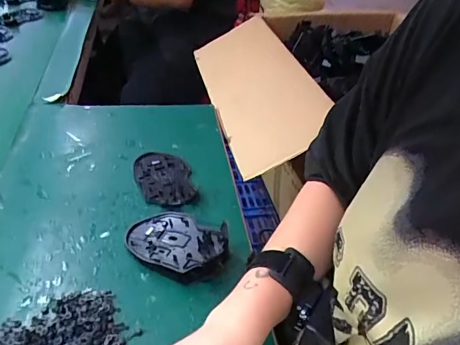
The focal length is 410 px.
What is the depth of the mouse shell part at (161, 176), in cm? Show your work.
Edge pixels: (134, 179), (191, 179)
Physical span ≈ 7.8 cm
Apparent span = 191 - 134 = 57 px
Distance from the camera = focal length × physical span / apparent span = 410 × 7.8 / 57 = 56.1 cm
